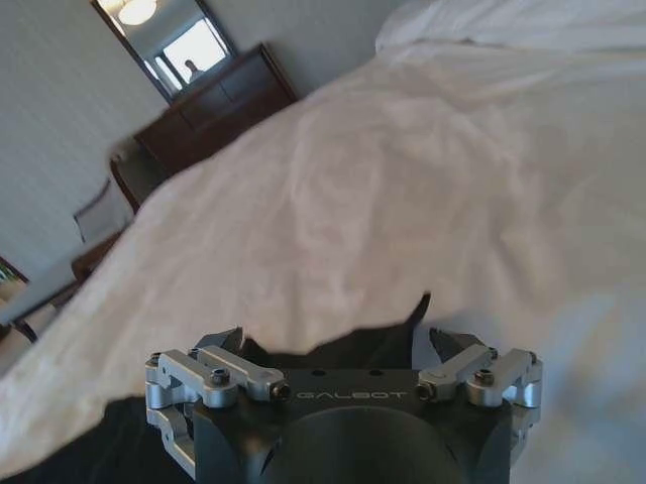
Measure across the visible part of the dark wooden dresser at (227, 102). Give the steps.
True span: about 115.7 cm
Endpoints: (148, 153), (279, 69)
Span in the image = sqrt((279 - 148)^2 + (153 - 69)^2) = 156 px
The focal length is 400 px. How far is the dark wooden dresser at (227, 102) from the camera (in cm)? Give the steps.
Distance from the camera = focal length * true span / span in the image = 400 * 115.7 / 156 = 296.7 cm
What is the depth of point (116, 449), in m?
0.343
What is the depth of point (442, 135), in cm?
48.3
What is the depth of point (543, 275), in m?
0.229
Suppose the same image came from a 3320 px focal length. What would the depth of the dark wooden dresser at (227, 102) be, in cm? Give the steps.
Distance from the camera = focal length * true span / span in the image = 3320 * 115.7 / 156 = 2462.3 cm
